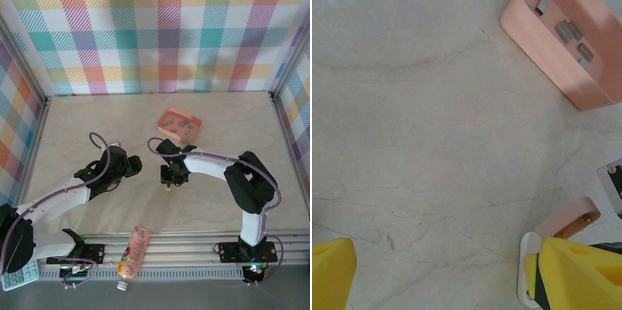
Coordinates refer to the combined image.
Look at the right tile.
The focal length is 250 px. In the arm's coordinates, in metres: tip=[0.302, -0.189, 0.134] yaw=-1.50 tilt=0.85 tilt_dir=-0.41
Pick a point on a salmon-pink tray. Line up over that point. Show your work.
Salmon-pink tray: at (604, 71)
Spot straight below the gripper: (375, 239)
Gap right in the picture: about 0.310 m
Gap up in the picture: about 0.227 m
Picture right, in the arm's axes = (cos(yaw), sin(yaw)) = (cos(-1.50), sin(-1.50)) = (0.071, -0.997)
Picture up, in the arm's axes = (-sin(yaw), cos(yaw)) = (0.997, 0.071)
Move = gap right * picture right + gap up * picture up = 0.310 * (0.071, -0.997) + 0.227 * (0.997, 0.071) = (0.248, -0.293) m
New position = tip + move = (0.302, -0.189) + (0.248, -0.293) = (0.550, -0.482) m
Distance to move = sqrt(0.248^2 + (-0.293)^2) = 0.384 m
Lined up before the move (within 0.02 m)? 0.384 >= 0.02, so no
